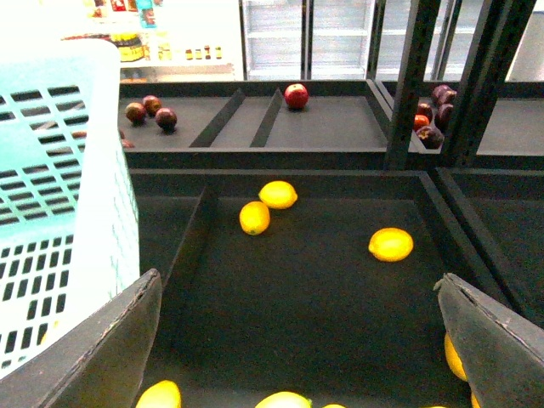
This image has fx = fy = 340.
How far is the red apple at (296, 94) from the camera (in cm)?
133.5
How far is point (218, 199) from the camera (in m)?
0.88
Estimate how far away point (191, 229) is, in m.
0.70
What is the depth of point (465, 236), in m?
0.67
